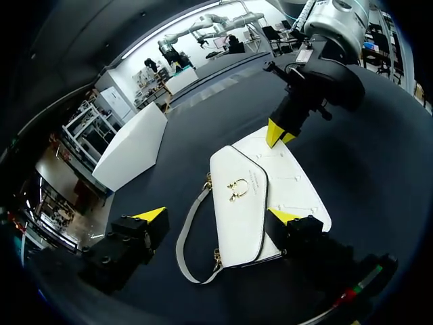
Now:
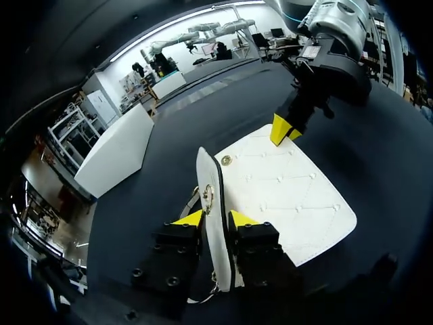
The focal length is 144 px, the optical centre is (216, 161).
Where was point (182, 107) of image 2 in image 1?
[194, 104]
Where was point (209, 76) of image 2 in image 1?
[220, 71]
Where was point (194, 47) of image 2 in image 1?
[205, 42]
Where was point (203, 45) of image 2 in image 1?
[214, 39]
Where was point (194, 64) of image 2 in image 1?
[207, 58]
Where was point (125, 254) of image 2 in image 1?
hidden
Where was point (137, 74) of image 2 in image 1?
[150, 70]
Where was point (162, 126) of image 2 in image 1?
[175, 123]
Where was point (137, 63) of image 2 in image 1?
[149, 59]
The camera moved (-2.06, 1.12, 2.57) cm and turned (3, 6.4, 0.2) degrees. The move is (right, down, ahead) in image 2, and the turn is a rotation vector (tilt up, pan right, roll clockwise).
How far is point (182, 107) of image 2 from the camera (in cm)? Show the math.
Same point in image 1: (194, 104)
Lens distortion: small
Corrected for the turn = (194, 104) rotated by (-3, -6.4, -0.2) degrees = (178, 111)
Shift in x = 178 − 182 = -4 px, too small to triangulate
Depth ≈ 69.3 cm
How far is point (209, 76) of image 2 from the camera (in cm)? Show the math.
Same point in image 1: (220, 71)
Lens distortion: too large to triangulate
Depth ≈ 110.8 cm
